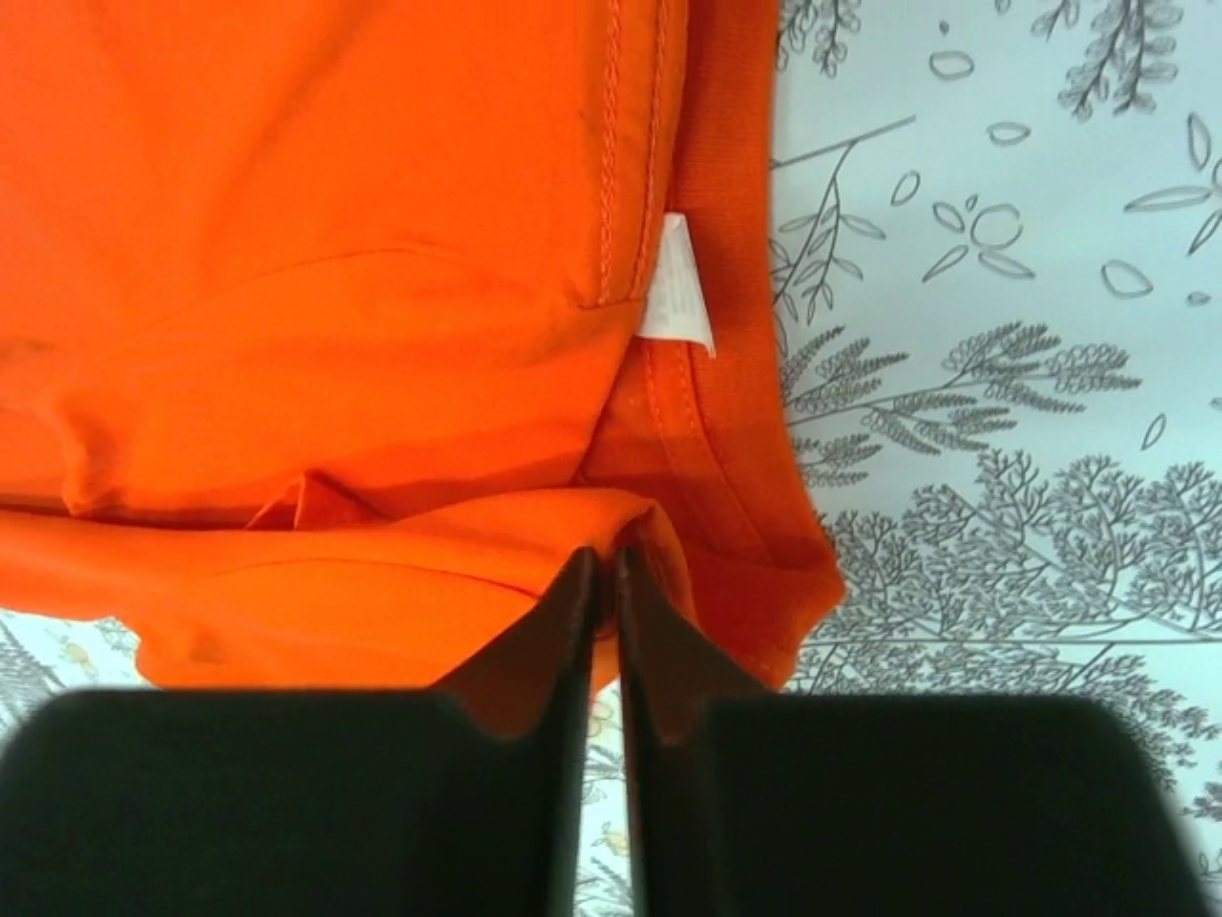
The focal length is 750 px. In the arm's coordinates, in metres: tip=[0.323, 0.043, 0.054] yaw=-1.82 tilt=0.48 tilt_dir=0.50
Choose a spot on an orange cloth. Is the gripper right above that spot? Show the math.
Orange cloth: at (329, 381)
Spot straight below the gripper: (630, 521)
Offset right in the picture ~ -0.089 m
Offset up in the picture ~ 0.012 m
Picture right, in the arm's axes = (cos(yaw), sin(yaw)) = (cos(-1.82), sin(-1.82)) = (-0.247, -0.969)
Picture up, in the arm's axes = (-sin(yaw), cos(yaw)) = (0.969, -0.247)
Move = offset right * picture right + offset up * picture up = -0.089 * (-0.247, -0.969) + 0.012 * (0.969, -0.247) = (0.034, 0.083) m
Target = tip + move = (0.323, 0.043) + (0.034, 0.083) = (0.357, 0.126) m
Distance to move = sqrt(0.034**2 + 0.083**2) = 0.090 m
Lined up (within 0.02 m)? 0.090 >= 0.02, so no
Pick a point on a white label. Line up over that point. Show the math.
White label: at (676, 316)
Spot straight below the gripper: (630, 521)
Offset right in the picture ~ 0.005 m
Offset up in the picture ~ 0.042 m
Picture right, in the arm's axes = (cos(yaw), sin(yaw)) = (cos(-1.82), sin(-1.82)) = (-0.247, -0.969)
Picture up, in the arm's axes = (-sin(yaw), cos(yaw)) = (0.969, -0.247)
Move = offset right * picture right + offset up * picture up = 0.005 * (-0.247, -0.969) + 0.042 * (0.969, -0.247) = (0.039, -0.015) m
Target = tip + move = (0.323, 0.043) + (0.039, -0.015) = (0.362, 0.028) m
Distance to move = sqrt(0.039**2 + (-0.015)**2) = 0.042 m
Lined up before moving (within 0.02 m)? 0.042 >= 0.02, so no
